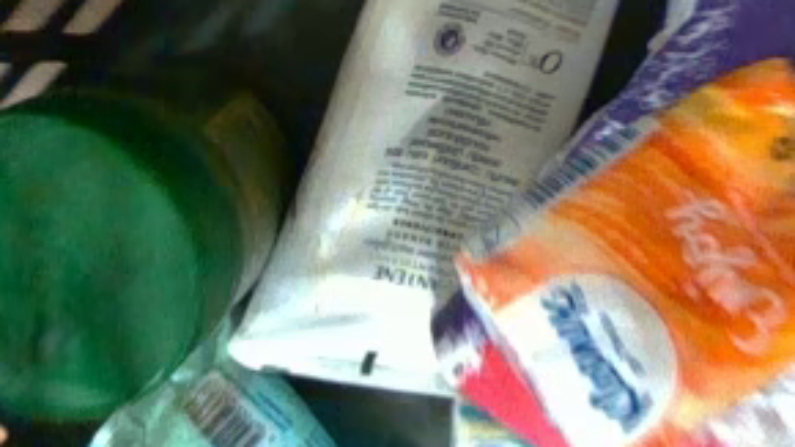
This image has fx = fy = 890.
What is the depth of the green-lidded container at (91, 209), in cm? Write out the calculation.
Real size: about 5.5 cm
Edge pixels: (17, 110), (185, 354)
Size in the image = sqrt((185 - 17)^2 + (354 - 110)^2) = 296 px
Depth = focal length * real size / size in the image = 890 * 5.5 / 296 = 16.5 cm
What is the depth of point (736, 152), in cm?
17.2
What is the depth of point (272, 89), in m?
0.240
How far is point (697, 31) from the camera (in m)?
0.181
